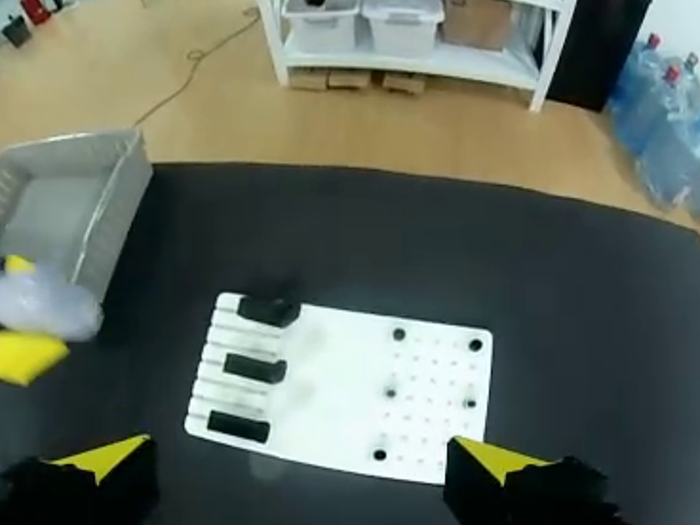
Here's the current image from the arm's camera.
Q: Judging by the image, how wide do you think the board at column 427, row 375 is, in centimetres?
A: I'd say 15.8 cm.
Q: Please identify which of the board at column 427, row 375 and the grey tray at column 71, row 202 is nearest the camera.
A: The board is closer.
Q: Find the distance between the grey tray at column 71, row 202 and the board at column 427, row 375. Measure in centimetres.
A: Approximately 56.8 cm.
